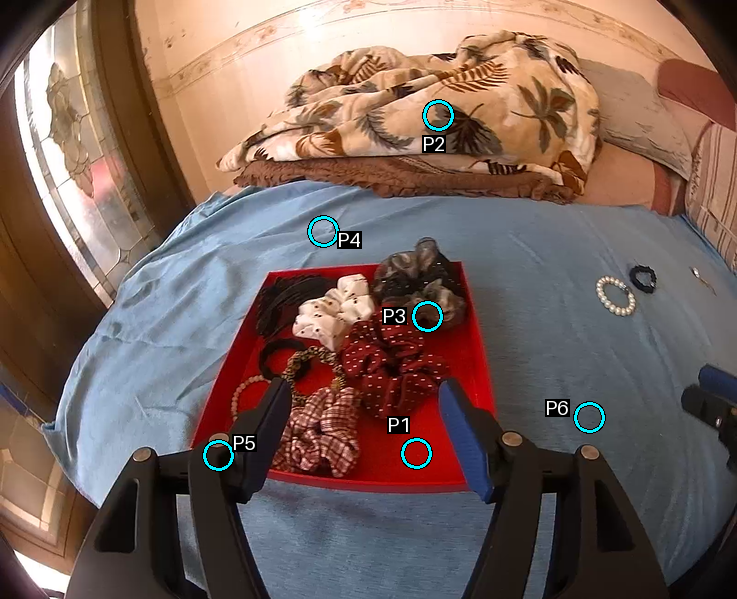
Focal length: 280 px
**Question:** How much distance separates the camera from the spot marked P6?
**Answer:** 183 mm.

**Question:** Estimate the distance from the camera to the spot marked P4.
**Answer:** 466 mm.

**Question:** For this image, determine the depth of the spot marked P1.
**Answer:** 196 mm.

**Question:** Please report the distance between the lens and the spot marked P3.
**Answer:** 253 mm.

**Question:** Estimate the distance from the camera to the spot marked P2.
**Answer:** 415 mm.

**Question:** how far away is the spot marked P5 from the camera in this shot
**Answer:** 66 mm.

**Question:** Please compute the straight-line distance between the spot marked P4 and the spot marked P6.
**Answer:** 456 mm.

